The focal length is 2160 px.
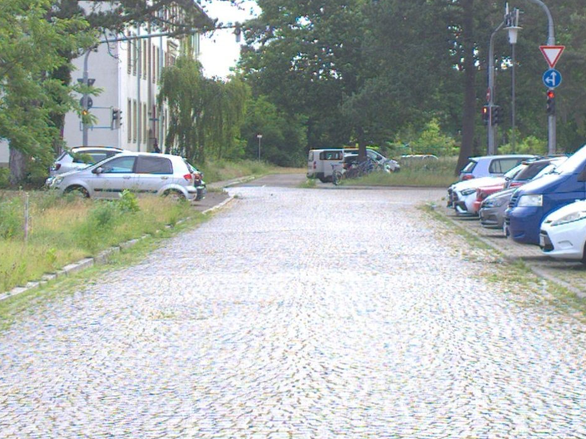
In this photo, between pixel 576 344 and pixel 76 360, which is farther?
pixel 576 344

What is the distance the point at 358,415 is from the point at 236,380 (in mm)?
2225

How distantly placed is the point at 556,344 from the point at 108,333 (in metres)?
3.92

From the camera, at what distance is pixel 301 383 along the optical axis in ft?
47.1

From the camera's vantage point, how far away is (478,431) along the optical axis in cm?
1175

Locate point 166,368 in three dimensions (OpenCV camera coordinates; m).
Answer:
(-0.91, 1.07, 15.56)

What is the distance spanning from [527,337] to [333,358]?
2.75 meters

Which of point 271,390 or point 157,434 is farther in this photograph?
point 271,390

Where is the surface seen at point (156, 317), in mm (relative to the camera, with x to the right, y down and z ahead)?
(-1298, 927, 20523)

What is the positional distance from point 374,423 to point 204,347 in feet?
17.1

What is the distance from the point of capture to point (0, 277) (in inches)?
941

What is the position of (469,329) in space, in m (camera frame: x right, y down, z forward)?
(1.54, 0.96, 18.87)

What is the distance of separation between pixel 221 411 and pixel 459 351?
430 centimetres

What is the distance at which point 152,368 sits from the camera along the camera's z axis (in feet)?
51.1

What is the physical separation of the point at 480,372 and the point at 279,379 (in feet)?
5.00

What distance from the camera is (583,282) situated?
26854 mm

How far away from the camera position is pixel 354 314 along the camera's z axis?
2079 cm

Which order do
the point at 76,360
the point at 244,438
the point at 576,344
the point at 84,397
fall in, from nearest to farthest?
the point at 244,438, the point at 84,397, the point at 76,360, the point at 576,344

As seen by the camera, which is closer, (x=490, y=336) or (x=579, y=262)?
(x=490, y=336)

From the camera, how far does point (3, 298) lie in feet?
69.9

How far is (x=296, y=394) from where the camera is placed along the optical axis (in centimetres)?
1371

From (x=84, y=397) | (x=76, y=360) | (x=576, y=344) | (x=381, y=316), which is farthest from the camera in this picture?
(x=381, y=316)

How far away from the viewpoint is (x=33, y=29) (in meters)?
56.3
